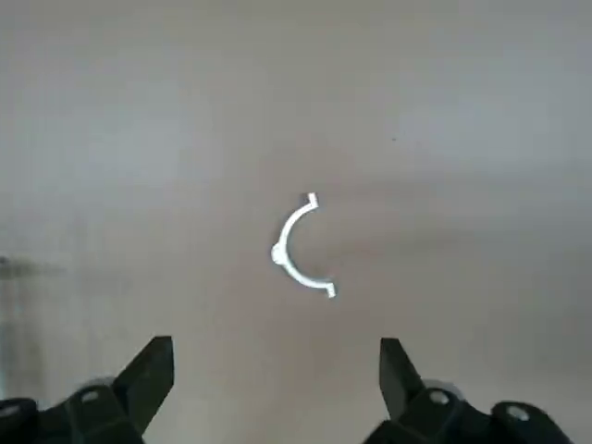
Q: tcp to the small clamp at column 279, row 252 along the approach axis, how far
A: About 350 mm along the axis.
